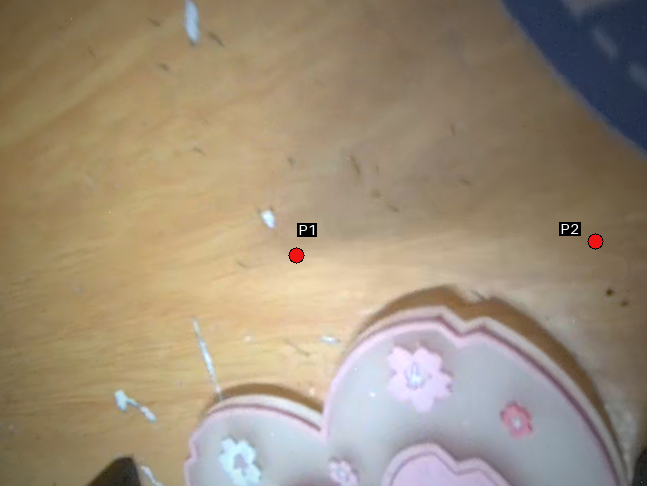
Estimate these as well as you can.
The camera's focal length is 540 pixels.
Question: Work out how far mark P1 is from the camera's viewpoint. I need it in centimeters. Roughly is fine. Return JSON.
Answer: {"value_cm": 13}

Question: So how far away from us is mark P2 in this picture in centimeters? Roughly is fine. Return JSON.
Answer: {"value_cm": 9}

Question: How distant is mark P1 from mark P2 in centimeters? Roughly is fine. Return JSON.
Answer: {"value_cm": 6}

